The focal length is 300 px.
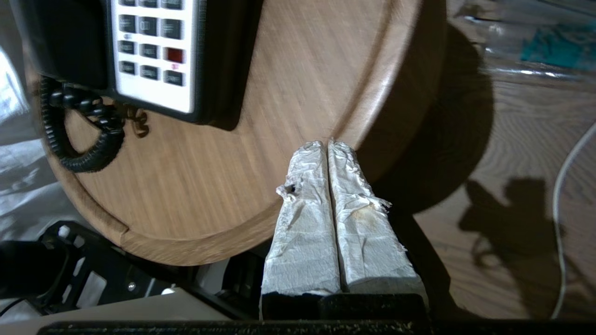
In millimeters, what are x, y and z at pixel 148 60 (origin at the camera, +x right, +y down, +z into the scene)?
(-90, -66, 178)

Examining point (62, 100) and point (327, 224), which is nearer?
point (327, 224)

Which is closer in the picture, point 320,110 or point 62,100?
point 320,110

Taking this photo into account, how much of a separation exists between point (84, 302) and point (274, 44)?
522 millimetres

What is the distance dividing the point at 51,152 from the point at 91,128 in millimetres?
69

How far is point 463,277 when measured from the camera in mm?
669

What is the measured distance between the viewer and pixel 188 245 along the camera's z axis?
0.219m

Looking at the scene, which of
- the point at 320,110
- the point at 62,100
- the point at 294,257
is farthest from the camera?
the point at 62,100

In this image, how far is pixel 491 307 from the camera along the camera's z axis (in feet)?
2.127

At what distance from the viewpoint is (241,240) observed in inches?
7.40

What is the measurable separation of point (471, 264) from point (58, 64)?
0.762 metres

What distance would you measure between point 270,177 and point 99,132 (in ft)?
0.594

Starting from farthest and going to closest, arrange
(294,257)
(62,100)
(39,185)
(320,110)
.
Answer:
(39,185)
(62,100)
(320,110)
(294,257)

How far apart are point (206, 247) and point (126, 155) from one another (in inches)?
4.52

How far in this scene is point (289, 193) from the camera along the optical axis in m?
0.092

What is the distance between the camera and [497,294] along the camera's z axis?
63.8cm

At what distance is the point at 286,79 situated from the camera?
17.1 centimetres

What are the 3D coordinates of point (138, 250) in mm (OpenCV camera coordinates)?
(-131, 65, 246)

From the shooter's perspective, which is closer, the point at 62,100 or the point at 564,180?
the point at 62,100

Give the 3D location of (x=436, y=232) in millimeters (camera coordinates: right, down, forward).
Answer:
(317, 143, 686)

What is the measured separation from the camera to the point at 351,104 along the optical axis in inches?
5.97

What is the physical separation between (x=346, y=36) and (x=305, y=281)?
127mm

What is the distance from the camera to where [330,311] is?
6.4 centimetres
